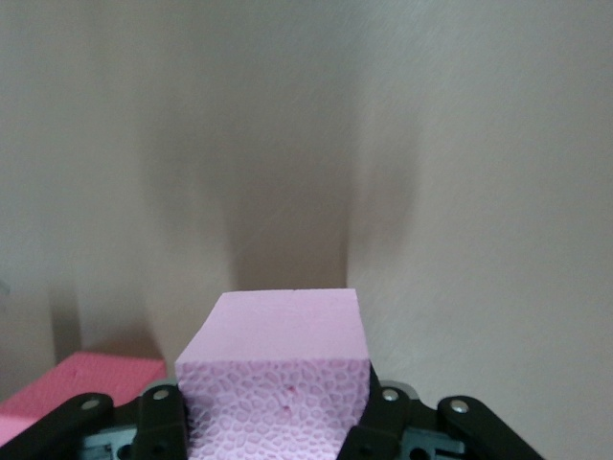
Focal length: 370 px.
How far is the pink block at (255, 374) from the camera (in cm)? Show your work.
Actual span ~ 5.9 cm
Edges: (177, 374), (369, 374)
Span in the image = 369 - 177 = 192 px
Distance from the camera = focal length * actual span / span in the image = 370 * 5.9 / 192 = 11.4 cm
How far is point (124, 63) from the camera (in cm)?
19.4
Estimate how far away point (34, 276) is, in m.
0.223
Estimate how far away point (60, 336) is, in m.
0.230
